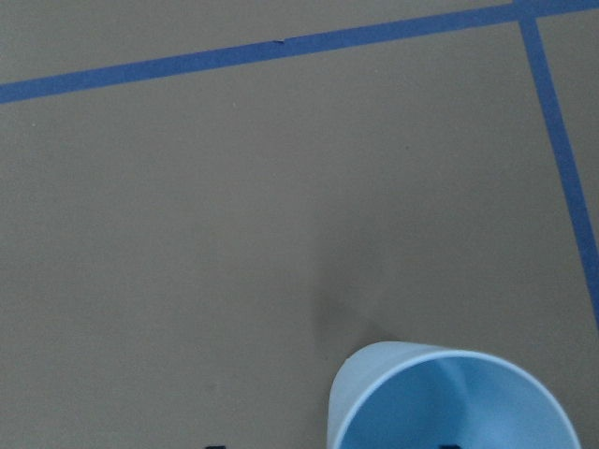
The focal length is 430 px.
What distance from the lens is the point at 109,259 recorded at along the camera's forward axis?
8.41 inches

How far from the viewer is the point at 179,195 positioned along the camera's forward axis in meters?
0.218

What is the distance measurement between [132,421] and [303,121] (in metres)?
0.170

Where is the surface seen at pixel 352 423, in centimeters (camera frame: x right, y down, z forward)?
(2.5, 9.5, 20.9)

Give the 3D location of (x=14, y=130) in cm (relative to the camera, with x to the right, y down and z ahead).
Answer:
(-14.3, -4.8, 21.8)

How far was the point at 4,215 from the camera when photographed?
21.3 centimetres

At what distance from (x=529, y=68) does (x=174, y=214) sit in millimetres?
203

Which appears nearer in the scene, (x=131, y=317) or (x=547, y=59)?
(x=131, y=317)

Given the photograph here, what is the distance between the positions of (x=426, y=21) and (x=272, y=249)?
0.147 metres

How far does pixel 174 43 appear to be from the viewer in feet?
0.740

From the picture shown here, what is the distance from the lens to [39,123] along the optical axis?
0.717ft

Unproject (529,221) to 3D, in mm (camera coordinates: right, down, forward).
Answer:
(119, -3, 225)

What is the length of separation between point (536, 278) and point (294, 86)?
15.9cm

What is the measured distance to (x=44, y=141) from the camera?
218mm

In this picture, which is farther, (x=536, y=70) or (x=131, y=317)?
(x=536, y=70)

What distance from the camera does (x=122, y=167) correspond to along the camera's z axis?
0.218m

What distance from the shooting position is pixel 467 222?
0.732 ft

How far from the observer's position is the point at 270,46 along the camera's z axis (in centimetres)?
22.8

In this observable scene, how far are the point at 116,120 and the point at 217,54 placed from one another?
6.2cm

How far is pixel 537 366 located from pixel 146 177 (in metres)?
0.218
